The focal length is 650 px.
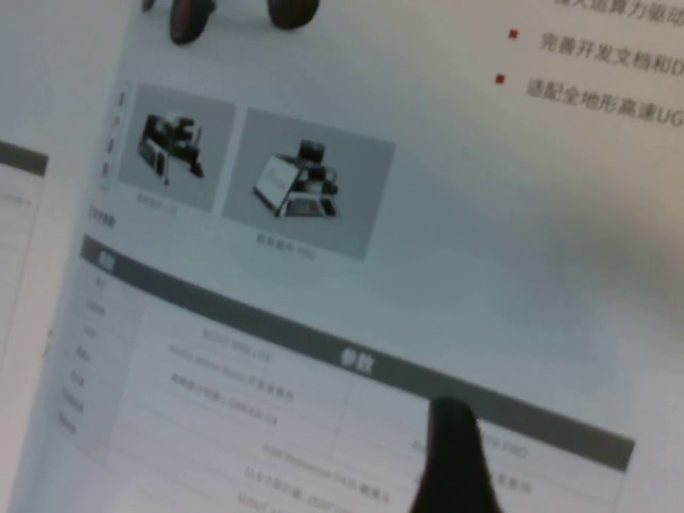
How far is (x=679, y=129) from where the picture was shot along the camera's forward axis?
153 millimetres

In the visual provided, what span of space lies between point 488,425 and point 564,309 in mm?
36

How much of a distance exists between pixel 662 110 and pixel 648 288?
42mm

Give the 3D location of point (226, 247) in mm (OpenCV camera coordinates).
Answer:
(-35, -7, 199)

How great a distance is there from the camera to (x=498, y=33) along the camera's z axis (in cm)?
16.9

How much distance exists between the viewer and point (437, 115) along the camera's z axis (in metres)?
0.175

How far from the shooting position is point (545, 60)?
6.49 inches

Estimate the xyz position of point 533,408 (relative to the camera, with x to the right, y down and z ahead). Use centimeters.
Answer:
(4.9, 3.5, 16.5)

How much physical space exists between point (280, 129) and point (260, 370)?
0.072m

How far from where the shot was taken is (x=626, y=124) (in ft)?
0.517

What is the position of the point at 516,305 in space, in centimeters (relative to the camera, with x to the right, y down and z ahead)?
(4.5, 0.9, 16.6)

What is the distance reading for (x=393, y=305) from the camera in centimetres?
17.9

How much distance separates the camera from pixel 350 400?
183 millimetres

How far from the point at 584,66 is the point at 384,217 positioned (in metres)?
0.062

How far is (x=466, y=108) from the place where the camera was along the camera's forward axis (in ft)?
0.564

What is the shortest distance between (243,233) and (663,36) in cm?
12.2

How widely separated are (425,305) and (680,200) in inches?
2.59

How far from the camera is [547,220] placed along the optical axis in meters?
0.164
